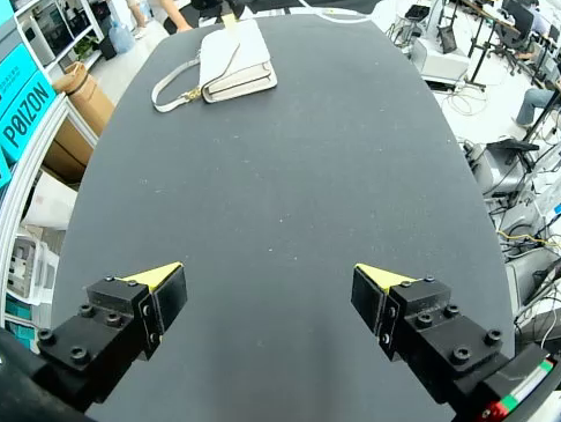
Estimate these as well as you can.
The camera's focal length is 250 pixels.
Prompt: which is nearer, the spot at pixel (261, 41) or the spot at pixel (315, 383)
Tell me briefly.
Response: It's the spot at pixel (315, 383).

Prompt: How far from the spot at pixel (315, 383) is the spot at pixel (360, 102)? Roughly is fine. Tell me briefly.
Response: I'd say 416 mm.

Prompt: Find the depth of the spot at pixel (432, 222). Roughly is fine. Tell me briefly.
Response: That's 279 mm.

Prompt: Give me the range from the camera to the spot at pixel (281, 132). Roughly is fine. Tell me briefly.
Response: Somewhere near 357 mm.

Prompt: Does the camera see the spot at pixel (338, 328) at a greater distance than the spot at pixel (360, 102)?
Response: no

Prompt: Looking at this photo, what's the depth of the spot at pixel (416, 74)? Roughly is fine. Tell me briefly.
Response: That's 408 mm.

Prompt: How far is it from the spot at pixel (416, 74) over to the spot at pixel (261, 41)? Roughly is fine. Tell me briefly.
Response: Just about 336 mm.

